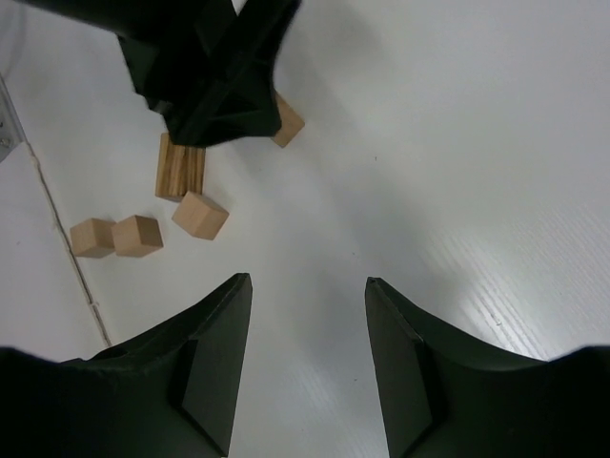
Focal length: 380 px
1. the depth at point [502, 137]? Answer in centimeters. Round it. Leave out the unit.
27
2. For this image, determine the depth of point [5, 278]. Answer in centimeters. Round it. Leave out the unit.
42
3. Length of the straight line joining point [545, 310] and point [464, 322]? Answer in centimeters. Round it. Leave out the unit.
5
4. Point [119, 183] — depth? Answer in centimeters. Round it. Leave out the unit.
39
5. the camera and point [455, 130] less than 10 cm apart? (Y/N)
N
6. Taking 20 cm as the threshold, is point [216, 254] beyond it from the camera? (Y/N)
Y
